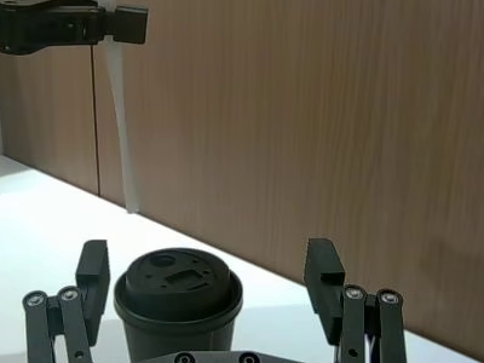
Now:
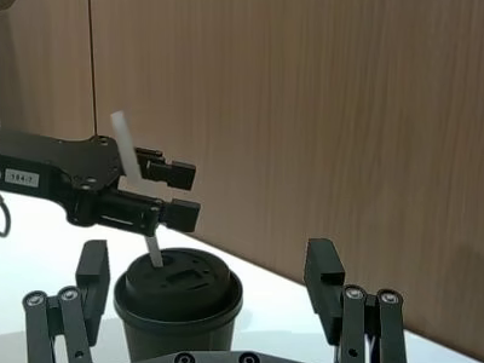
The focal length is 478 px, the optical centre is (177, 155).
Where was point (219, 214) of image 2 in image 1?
[221, 217]
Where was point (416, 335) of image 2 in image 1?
[420, 337]
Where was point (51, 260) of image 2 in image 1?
[51, 263]
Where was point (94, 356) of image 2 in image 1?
[94, 356]
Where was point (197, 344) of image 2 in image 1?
[197, 344]
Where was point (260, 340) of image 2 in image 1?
[261, 341]
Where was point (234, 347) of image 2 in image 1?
[234, 348]
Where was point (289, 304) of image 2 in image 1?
[291, 305]
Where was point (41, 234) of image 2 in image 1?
[42, 235]
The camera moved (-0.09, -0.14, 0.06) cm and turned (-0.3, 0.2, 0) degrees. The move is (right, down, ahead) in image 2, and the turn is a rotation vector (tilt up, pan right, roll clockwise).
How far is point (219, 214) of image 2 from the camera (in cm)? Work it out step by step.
In image 1: (221, 217)
Lens distortion: small
Without the rotation = (221, 217) rotated by (0.3, -0.2, 0) degrees = (219, 214)
Shift in x = 219 - 219 = 0 px, too small to triangulate
Depth by eye ≈ 58.7 cm
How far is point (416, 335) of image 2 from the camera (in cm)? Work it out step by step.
In image 1: (420, 337)
Lens distortion: small
Without the rotation = (420, 337) rotated by (0.3, -0.2, 0) degrees = (417, 334)
Shift in x = 417 - 416 = 1 px, too small to triangulate
Depth by eye ≈ 42.9 cm
